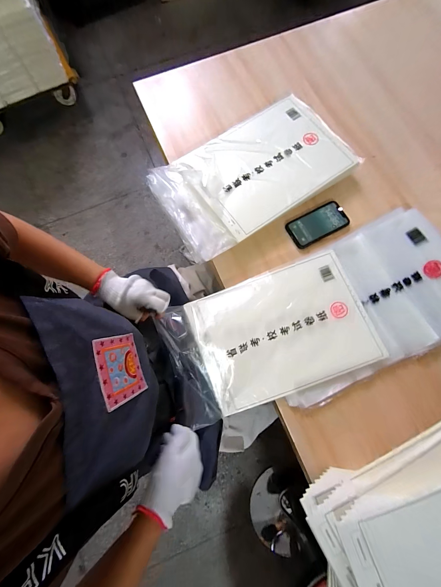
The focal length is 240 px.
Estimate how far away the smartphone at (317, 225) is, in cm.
59.7
